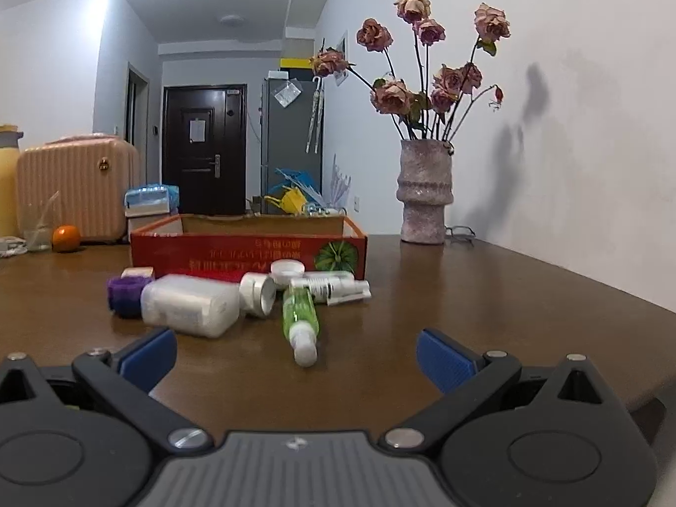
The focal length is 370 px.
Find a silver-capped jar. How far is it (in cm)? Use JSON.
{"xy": [257, 291], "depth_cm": 37.7}
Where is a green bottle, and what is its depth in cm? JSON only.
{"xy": [301, 314], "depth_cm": 32.8}
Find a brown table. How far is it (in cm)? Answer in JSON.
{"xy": [470, 291], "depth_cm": 47.4}
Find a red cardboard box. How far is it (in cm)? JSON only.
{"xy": [247, 250], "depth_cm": 48.9}
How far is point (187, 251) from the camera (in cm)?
48.9
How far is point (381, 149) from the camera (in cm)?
172.6
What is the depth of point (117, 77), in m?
3.012
